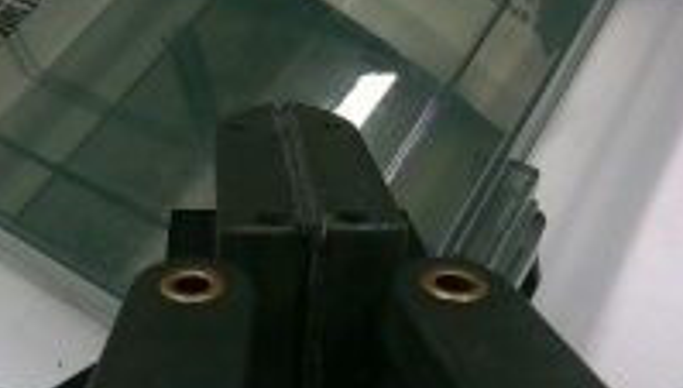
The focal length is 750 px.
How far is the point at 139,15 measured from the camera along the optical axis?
0.676ft

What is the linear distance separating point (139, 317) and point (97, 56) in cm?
14.4

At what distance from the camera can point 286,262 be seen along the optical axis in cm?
8.5

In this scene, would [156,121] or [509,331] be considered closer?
[509,331]

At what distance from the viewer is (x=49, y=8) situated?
191 mm

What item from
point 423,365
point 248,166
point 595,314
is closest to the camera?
point 423,365

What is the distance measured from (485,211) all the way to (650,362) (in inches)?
2.04

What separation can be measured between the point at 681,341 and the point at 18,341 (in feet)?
0.429

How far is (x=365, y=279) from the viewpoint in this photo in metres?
0.086

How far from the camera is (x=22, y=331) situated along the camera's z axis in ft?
0.501

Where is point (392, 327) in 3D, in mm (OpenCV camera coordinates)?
(5, 14, 80)

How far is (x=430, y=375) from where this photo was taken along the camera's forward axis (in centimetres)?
7.1

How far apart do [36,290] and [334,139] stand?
0.088m

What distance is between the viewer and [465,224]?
11.4 cm

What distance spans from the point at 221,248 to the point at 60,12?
139 millimetres

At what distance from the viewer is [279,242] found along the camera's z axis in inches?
3.30

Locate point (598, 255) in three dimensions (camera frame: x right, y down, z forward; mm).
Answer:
(51, 12, 158)

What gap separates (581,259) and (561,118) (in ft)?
0.120

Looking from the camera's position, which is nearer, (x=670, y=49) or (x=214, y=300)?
(x=214, y=300)

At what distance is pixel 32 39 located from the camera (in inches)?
7.45

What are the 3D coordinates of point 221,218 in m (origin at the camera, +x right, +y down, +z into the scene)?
(-0.014, 0.003, 0.085)

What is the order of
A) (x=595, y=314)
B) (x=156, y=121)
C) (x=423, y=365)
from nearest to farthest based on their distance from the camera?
(x=423, y=365)
(x=595, y=314)
(x=156, y=121)

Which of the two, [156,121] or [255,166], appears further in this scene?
[156,121]
